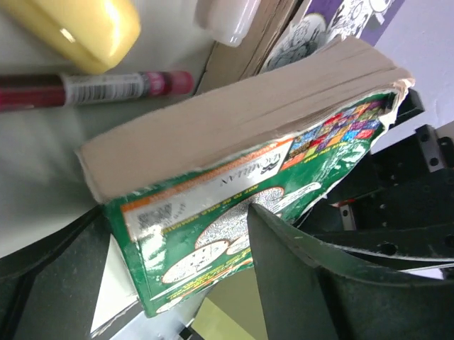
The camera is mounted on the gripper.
### Relative to the fingertips, is the yellow highlighter or the book seen at column 260, row 142 nearer? Reply in plain English.
the book

